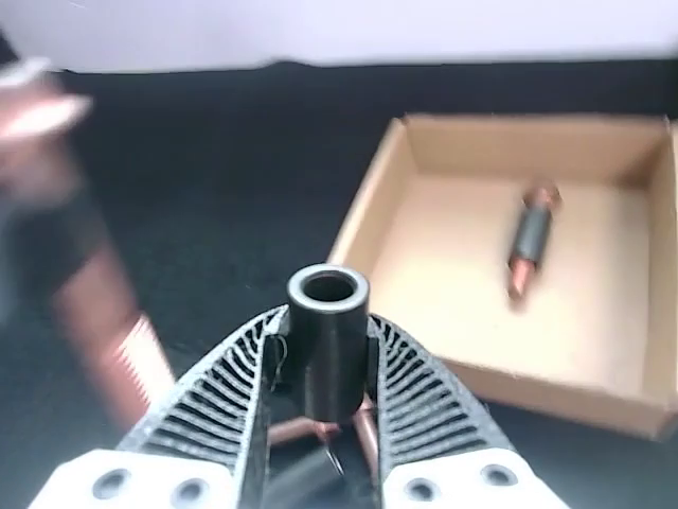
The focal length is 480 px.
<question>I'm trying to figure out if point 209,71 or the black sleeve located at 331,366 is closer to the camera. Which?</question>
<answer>black sleeve located at 331,366</answer>
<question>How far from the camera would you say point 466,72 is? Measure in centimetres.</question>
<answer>38.0</answer>
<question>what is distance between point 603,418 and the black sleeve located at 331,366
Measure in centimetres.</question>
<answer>13.3</answer>
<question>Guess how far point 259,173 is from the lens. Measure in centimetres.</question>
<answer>36.8</answer>
